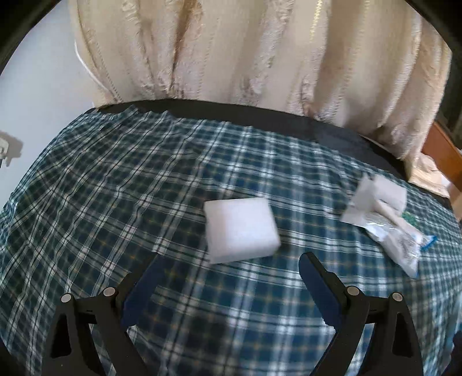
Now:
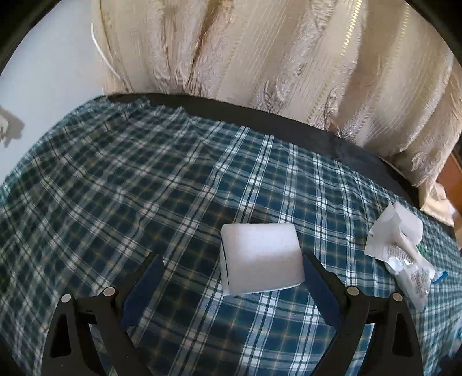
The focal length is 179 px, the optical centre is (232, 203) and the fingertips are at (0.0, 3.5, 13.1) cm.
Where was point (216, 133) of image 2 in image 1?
[199, 130]
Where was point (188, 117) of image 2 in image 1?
[172, 119]
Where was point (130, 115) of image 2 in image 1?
[121, 124]
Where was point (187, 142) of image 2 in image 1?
[173, 141]
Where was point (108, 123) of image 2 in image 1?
[102, 133]
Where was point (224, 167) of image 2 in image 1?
[206, 158]
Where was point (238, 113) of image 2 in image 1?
[219, 109]
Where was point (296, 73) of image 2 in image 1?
[267, 66]
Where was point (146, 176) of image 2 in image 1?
[140, 174]
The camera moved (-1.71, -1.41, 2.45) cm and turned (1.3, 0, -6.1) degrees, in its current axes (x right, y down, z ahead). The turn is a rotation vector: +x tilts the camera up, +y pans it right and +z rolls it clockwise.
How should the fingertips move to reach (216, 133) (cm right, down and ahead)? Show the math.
Same point in image 1: (199, 130)
Lens distortion: small
Corrected for the turn = (199, 130) rotated by (-1.3, 0, 6.1) degrees = (207, 132)
Parallax in x = 207 - 216 = -9 px, too small to triangulate
Depth ≈ 23.2 cm
Right of the camera ≈ -2.1 cm
Down from the camera ≈ -9.6 cm
From the fingertips = (right, down, depth) - fingertips = (-2.1, -9.6, 23.2) - (0.0, 3.5, 13.1) = (-2.1, -13.1, 10.1) cm
Between the fingers? no
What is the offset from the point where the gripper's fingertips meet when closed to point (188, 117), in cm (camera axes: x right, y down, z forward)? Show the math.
Same point in image 1: (172, 119)
Lens distortion: too large to triangulate
Depth ≈ 23.5 cm
Right of the camera ≈ -6.5 cm
Down from the camera ≈ -12.6 cm
From the fingertips = (right, down, depth) - fingertips = (-6.5, -12.6, 23.5) - (0.0, 3.5, 13.1) = (-6.5, -16.1, 10.4) cm
Between the fingers? no
